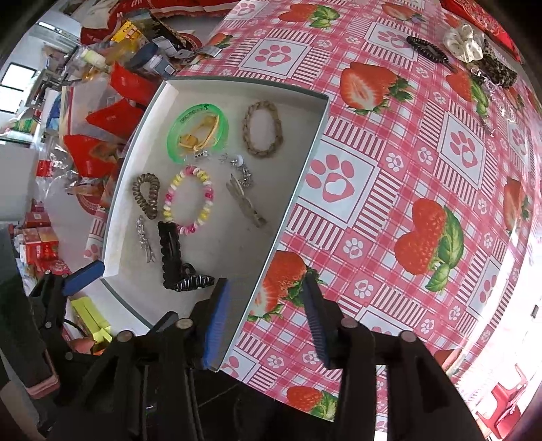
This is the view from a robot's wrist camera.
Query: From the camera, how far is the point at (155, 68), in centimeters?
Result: 37.6
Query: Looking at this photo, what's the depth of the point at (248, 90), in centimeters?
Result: 18.2
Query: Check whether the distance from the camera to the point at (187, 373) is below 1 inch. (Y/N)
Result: N
